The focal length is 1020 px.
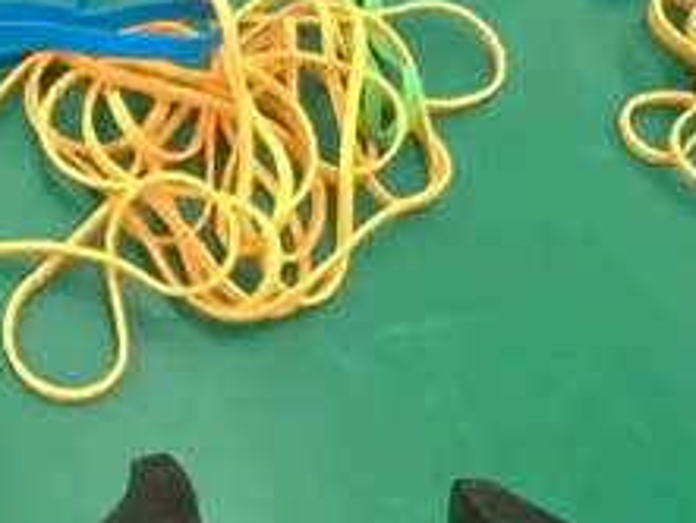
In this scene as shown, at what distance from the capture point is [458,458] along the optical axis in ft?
0.758

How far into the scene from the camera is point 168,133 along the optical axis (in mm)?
252

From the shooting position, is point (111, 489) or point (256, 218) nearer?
point (111, 489)

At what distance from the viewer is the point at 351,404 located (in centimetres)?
23.1

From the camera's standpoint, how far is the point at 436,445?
0.231 m

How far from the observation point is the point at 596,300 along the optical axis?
26.8 cm

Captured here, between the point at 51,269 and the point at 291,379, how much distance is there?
0.059 meters

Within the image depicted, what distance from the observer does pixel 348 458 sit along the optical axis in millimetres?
223

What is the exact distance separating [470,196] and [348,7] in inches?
2.39

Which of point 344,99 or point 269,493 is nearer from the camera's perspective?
point 269,493

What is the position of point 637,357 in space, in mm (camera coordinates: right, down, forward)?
(71, 24, 261)

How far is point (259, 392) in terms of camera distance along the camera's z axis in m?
0.226

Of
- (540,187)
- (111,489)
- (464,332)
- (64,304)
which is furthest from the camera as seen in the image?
(540,187)

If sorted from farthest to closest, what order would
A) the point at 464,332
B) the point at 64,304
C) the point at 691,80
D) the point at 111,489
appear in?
1. the point at 691,80
2. the point at 464,332
3. the point at 64,304
4. the point at 111,489

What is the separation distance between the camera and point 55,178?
242 mm

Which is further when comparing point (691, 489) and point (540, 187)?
point (540, 187)

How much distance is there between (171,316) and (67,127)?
5.8 centimetres

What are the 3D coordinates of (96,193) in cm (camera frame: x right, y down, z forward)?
(-6.1, -1.6, 24.2)

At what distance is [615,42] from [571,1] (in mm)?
19

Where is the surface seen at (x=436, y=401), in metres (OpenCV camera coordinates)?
(0.020, 0.033, 0.237)

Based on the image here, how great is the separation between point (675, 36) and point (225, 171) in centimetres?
15.4

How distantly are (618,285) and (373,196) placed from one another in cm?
6.8

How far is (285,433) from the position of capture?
0.222 m
